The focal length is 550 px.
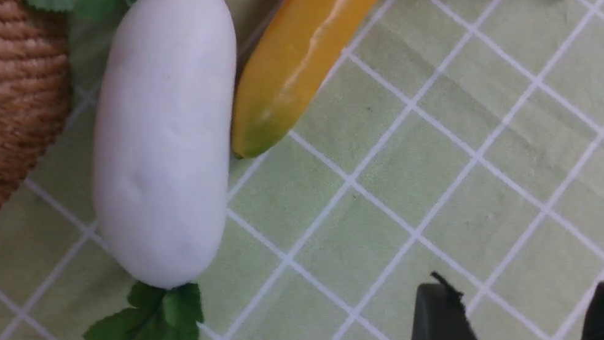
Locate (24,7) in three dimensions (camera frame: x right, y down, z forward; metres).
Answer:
(-0.102, -0.060, 0.207)

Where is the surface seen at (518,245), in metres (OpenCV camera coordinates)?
(0.102, 0.035, 0.260)

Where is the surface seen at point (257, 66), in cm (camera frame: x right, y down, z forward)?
(-1.9, -4.5, 24.0)

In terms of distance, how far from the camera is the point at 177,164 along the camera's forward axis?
0.200 m

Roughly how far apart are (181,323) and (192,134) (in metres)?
0.074

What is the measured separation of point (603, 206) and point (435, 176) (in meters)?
0.081

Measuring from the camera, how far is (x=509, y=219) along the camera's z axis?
0.859ft

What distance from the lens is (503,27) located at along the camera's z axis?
10.96 inches

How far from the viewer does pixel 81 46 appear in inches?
10.45

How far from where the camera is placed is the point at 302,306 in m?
0.252

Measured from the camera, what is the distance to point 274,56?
0.240 meters

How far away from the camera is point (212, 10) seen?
21.2cm

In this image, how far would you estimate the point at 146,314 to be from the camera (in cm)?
22.1

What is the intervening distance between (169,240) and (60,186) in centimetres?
8.6

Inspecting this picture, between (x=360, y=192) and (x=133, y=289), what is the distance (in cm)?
10.9

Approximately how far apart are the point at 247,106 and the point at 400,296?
11.1 centimetres

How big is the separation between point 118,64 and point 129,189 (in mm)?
47

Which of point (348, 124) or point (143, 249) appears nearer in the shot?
point (143, 249)

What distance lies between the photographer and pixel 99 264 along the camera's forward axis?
0.251 meters

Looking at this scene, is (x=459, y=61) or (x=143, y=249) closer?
(x=143, y=249)
